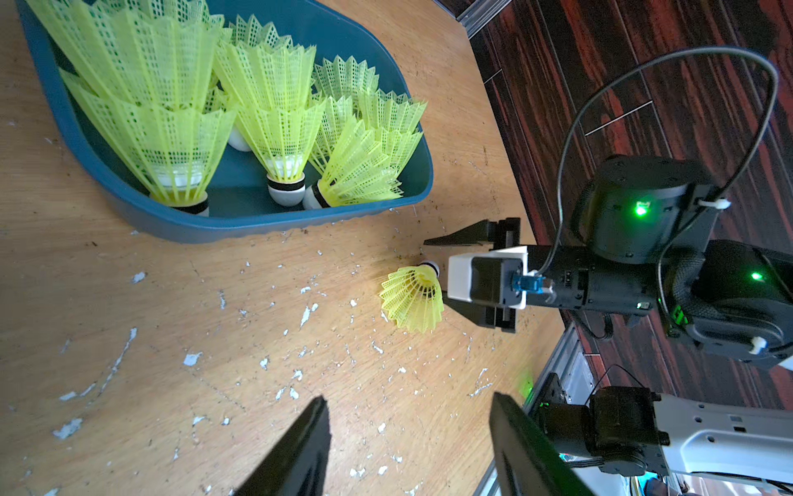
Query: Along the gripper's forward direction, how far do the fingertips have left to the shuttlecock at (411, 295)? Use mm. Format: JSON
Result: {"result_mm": 185}
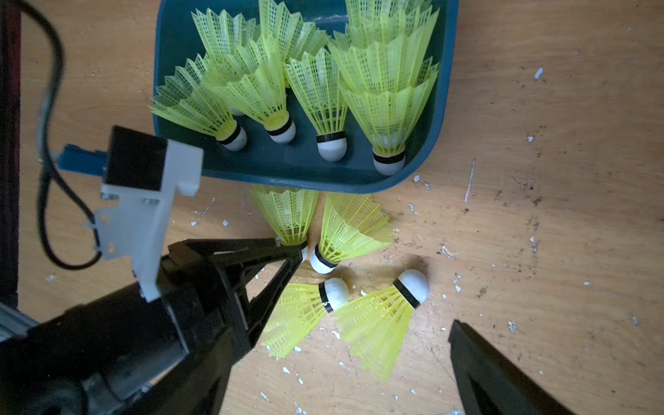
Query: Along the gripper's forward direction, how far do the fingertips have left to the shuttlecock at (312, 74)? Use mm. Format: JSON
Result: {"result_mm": 133}
